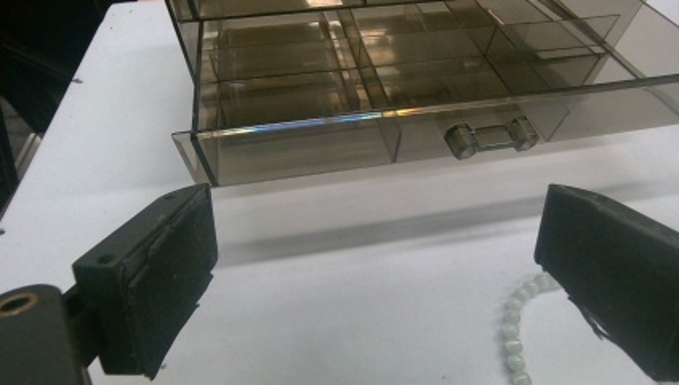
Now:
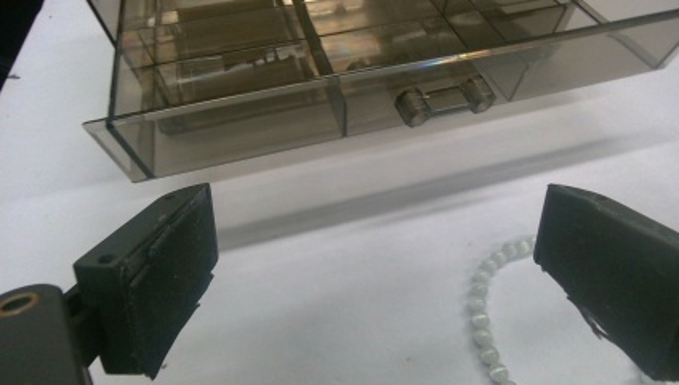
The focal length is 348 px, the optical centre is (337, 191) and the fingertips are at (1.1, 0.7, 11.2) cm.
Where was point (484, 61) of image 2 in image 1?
[529, 105]
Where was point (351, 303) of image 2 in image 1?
[389, 320]
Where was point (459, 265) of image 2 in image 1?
[492, 291]
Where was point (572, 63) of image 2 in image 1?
[609, 111]
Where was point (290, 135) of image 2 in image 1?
[344, 157]
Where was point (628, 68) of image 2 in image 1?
[660, 119]
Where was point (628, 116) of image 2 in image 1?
[656, 162]
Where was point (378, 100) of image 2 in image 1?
[429, 132]
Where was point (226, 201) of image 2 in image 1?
[272, 213]
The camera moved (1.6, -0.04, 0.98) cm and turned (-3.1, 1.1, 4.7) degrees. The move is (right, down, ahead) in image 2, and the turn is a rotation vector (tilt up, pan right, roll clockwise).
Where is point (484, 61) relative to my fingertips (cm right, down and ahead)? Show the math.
Match in image 1: (529, 105)
Lens distortion: small
Corrected for the turn = (529, 105) rotated by (3.1, -1.1, -4.7) degrees = (515, 70)
Parallax in x = 515 − 484 = 31 px
Pixels from centre = 515 − 337 = 178 px
Depth = (focal length × move right − pixels from centre × move ahead) ÷ parallax = (348 × 1.6 − 178 × 0.98) ÷ 31 = (556.8 − 174.44) ÷ 31 = 382.36 ÷ 31 = 12.3 cm
Right of the camera = (x − centre x) × depth ÷ focal length = (484 − 337) × 12.3 ÷ 348 = 5.2 cm
Down from the camera = (y − centre y) × depth ÷ focal length = (61 − 191) × 12.3 ÷ 348 = -4.6 cm
From the fingertips = (right, down, depth) − fingertips = (5.2, -4.6, 12.3) − (1.1, 0.7, 11.2) = (4.1, -5.3, 1.1) cm
Between the fingers? no
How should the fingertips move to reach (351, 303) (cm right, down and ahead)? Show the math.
Match in image 1: (389, 320)
Lens distortion: small
Corrected for the turn = (389, 320) rotated by (3.1, -1.1, -4.7) degrees = (391, 294)
Parallax in x = 391 − 351 = 40 px
Pixels from centre = 391 − 337 = 54 px
Depth = (focal length × move right − pixels from centre × move ahead) ÷ parallax = (348 × 1.6 − 54 × 0.98) ÷ 40 = (556.8 − 52.92) ÷ 40 = 503.88 ÷ 40 = 12.6 cm
Right of the camera = (x − centre x) × depth ÷ focal length = (351 − 337) × 12.6 ÷ 348 = 0.5 cm
Down from the camera = (y − centre y) × depth ÷ focal length = (303 − 191) × 12.6 ÷ 348 = 4.1 cm
From the fingertips = (right, down, depth) − fingertips = (0.5, 4.1, 12.6) − (1.1, 0.7, 11.2) = (-0.6, 3.4, 1.4) cm
Between the fingers? no
